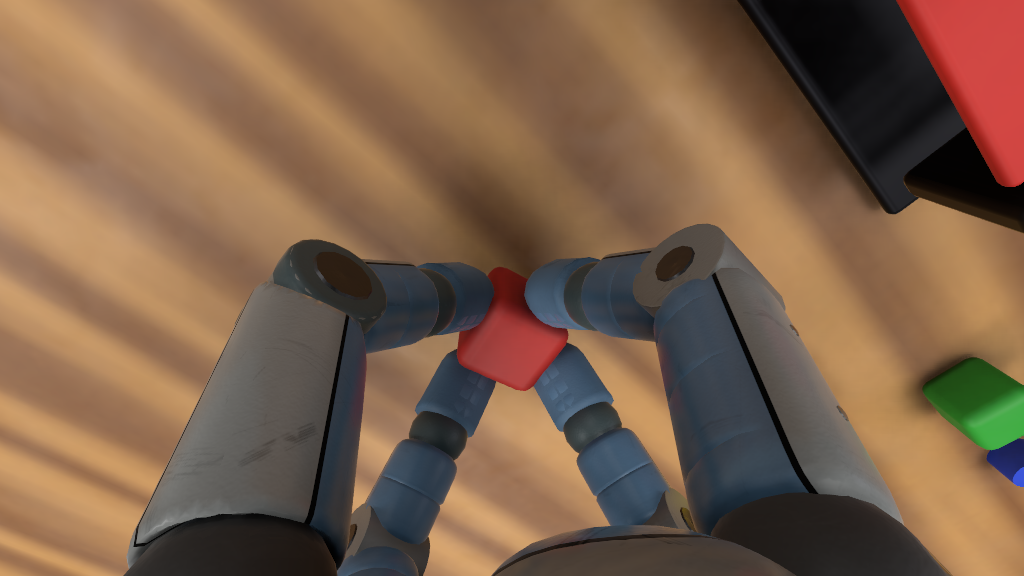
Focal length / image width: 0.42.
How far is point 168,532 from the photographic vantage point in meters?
0.051

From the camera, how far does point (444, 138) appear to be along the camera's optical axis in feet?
0.523

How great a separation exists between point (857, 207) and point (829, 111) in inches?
1.85

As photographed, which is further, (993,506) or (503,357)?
(993,506)

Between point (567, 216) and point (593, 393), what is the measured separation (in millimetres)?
68

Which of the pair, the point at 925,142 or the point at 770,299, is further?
the point at 925,142

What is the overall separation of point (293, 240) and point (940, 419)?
1.046 feet

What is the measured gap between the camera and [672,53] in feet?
0.488

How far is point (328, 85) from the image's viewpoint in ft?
0.494

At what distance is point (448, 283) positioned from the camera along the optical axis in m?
0.123

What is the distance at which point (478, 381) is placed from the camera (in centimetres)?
15.1

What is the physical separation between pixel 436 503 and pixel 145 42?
171 millimetres

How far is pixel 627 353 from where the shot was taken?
0.205 metres

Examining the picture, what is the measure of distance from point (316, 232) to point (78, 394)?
5.79 inches

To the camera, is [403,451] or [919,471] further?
[919,471]

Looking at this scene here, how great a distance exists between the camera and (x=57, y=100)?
0.151m

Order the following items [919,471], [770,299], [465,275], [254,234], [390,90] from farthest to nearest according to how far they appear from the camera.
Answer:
1. [919,471]
2. [254,234]
3. [390,90]
4. [465,275]
5. [770,299]

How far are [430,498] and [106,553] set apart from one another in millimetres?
266

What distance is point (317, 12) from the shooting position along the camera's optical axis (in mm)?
141

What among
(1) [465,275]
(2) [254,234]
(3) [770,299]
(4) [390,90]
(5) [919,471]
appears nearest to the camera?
(3) [770,299]

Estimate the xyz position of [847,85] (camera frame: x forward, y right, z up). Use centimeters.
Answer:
(14.6, 10.9, 6.6)

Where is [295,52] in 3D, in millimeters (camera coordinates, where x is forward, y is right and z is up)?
(146, -70, 76)

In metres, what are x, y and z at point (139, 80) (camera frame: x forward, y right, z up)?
(0.149, -0.123, 0.068)
